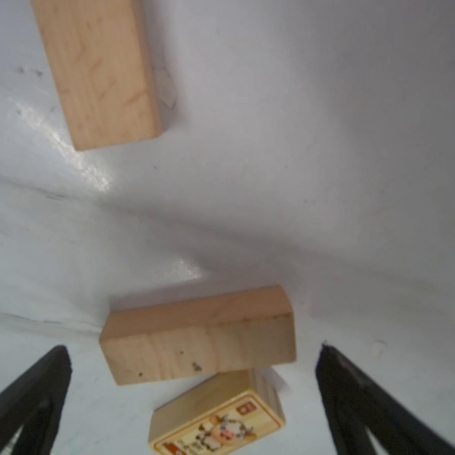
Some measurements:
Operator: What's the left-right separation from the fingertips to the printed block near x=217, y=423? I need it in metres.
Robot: Right 0.012 m.
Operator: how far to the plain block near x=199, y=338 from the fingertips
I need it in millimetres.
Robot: 8 mm.
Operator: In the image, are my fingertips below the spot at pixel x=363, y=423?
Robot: No.
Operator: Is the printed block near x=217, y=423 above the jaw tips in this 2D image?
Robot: No.
